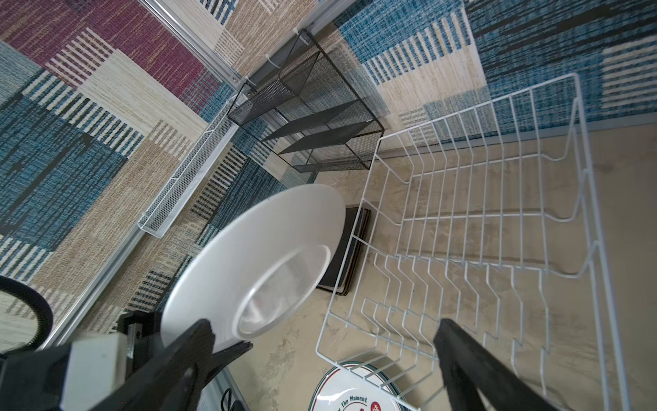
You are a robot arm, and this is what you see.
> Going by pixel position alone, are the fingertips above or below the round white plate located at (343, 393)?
above
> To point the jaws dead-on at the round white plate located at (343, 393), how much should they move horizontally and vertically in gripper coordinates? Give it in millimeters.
right 36 millimeters, then down 390 millimeters
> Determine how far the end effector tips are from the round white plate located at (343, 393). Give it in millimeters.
about 426 millimeters
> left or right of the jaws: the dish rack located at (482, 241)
right
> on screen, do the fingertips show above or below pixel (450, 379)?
above
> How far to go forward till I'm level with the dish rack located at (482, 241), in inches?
about 10.3 inches
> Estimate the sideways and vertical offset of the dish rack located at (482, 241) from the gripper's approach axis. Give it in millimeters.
right 275 millimeters, then down 147 millimeters
